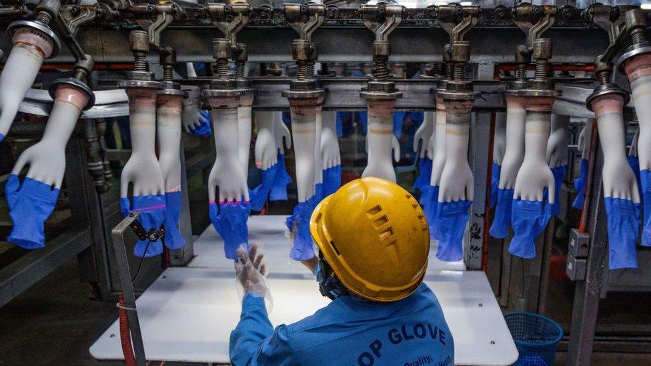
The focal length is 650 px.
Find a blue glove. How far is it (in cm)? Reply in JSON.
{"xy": [29, 211], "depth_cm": 139.3}
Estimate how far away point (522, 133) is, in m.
1.622
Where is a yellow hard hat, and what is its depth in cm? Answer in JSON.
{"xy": [373, 238], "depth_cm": 121.6}
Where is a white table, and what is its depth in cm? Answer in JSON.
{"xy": [213, 306], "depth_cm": 193.8}
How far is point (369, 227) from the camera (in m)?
1.213
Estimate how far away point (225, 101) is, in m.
1.595
